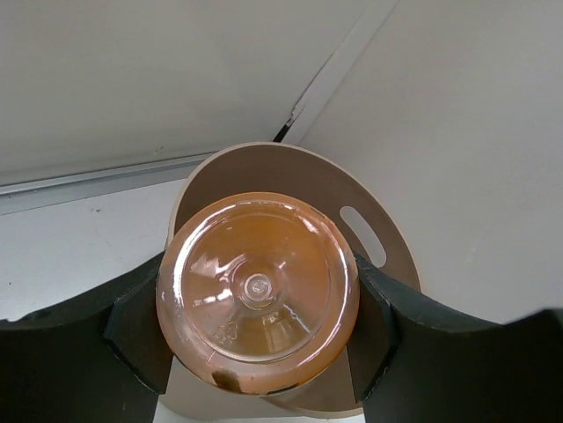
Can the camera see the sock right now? no
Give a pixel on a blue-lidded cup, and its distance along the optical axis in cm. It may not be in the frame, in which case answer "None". None
dist the short orange bottle at 258,290 to the spot at 493,130? Roughly is fine. Tell me briefly. It may not be in the frame, in which case answer "None". I'd say 45 cm.
